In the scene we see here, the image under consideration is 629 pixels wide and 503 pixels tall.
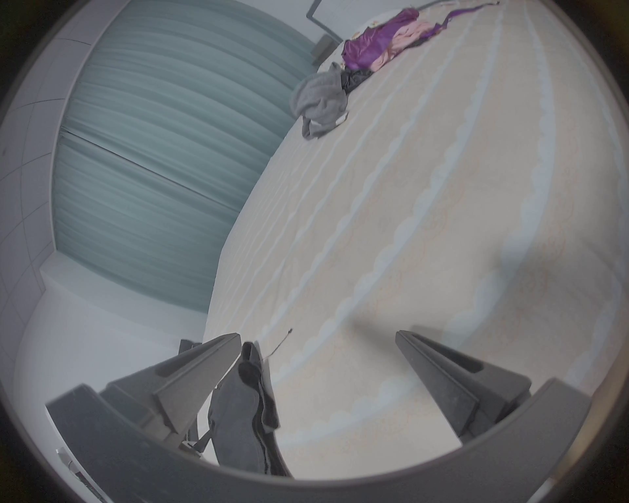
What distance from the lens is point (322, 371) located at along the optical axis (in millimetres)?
138

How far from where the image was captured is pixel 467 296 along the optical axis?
77mm

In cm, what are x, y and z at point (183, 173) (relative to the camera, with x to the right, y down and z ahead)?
(-115.0, -68.8, 118.0)

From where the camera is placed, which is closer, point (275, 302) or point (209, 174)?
point (275, 302)

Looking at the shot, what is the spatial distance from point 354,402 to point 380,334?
0.192 ft

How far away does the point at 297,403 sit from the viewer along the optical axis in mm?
141

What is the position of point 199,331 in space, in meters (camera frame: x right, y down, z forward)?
(-1.528, 1.056, 1.871)

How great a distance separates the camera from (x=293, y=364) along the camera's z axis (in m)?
0.17

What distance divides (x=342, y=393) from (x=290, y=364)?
0.268ft

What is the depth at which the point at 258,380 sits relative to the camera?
0.640 ft

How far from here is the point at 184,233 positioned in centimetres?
145.3

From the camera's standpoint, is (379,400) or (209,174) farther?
(209,174)

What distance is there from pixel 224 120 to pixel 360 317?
1.66 metres

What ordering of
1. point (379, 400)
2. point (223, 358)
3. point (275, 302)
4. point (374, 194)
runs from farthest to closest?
point (275, 302) → point (374, 194) → point (379, 400) → point (223, 358)

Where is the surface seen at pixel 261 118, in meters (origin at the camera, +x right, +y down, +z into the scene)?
(-0.441, -1.115, 1.154)

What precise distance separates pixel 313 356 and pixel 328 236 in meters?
0.14

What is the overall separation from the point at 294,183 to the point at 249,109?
1.31 metres

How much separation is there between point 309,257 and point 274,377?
16.6 cm

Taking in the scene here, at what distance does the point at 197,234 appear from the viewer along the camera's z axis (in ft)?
4.97

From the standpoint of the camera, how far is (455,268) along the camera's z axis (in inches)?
3.49

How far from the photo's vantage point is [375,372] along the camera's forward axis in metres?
0.10

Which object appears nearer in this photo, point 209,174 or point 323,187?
point 323,187

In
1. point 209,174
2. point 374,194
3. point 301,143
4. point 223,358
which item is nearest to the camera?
point 223,358
